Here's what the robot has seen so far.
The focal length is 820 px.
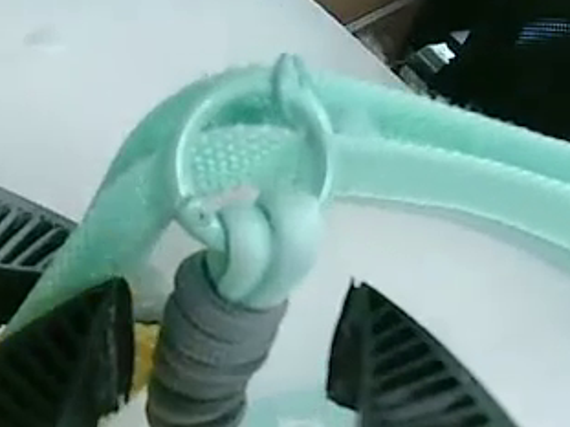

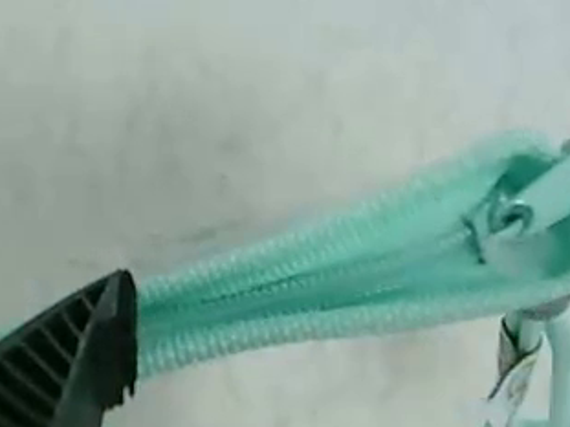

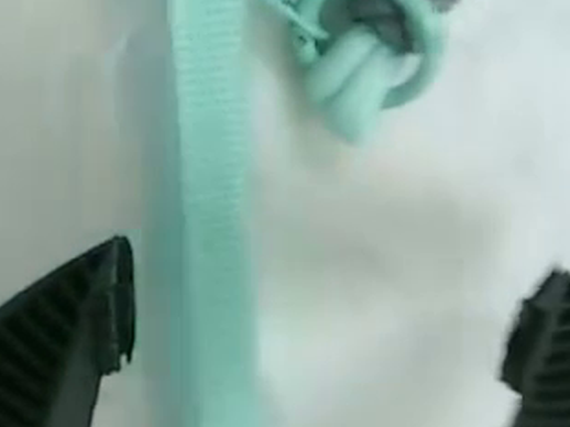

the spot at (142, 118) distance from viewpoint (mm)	148
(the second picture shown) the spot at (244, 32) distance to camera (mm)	361
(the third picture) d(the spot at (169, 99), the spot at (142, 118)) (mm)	6
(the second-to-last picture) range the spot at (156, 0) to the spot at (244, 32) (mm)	44
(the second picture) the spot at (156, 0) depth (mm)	368
